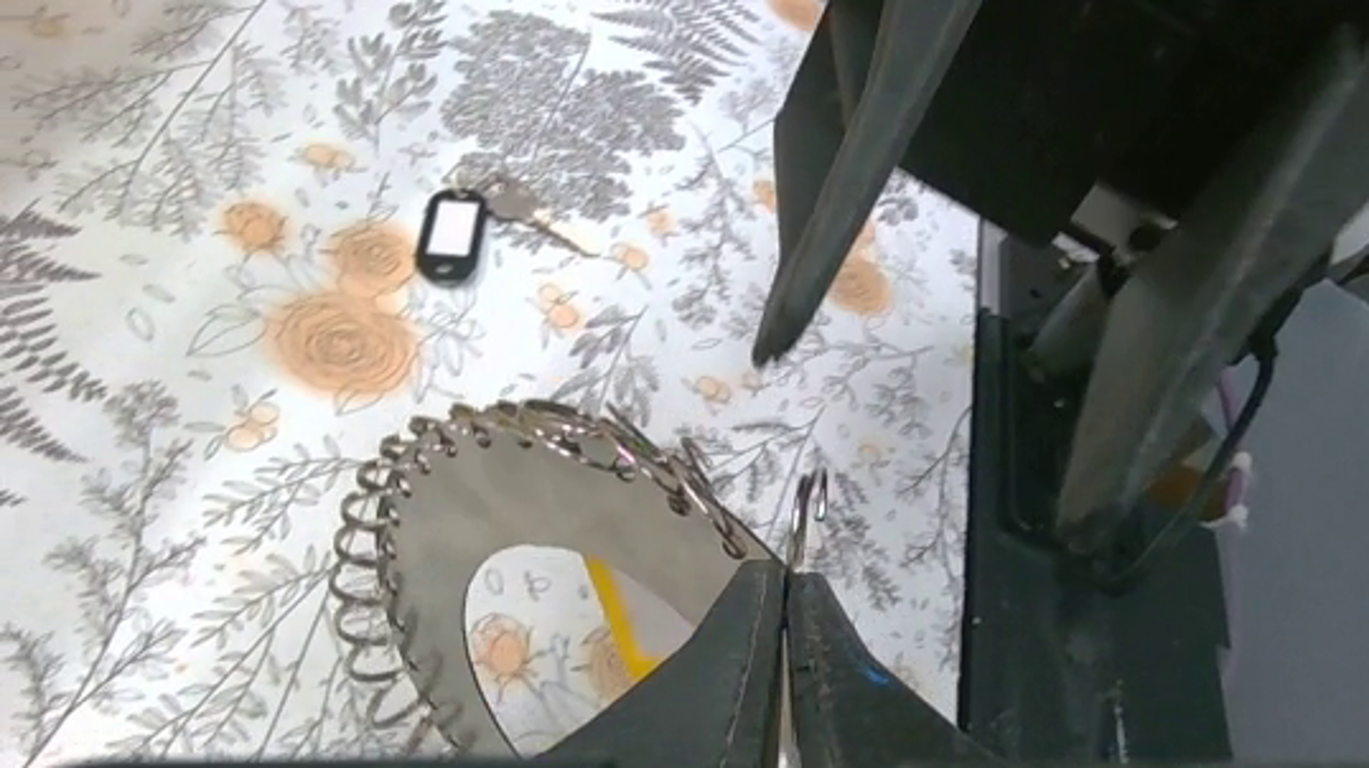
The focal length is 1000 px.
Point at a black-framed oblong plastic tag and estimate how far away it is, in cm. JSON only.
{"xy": [454, 214], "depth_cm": 37.1}
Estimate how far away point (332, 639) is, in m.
0.272
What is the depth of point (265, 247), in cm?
33.3
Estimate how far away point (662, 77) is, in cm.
48.2
